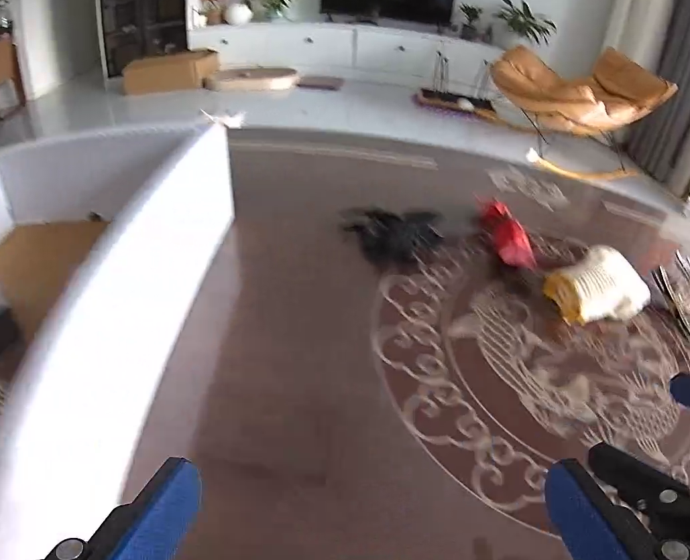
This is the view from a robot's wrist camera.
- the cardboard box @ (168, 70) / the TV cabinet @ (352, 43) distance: 1.18 m.
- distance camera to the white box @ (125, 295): 0.20 m.
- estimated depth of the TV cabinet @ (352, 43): 2.36 m.
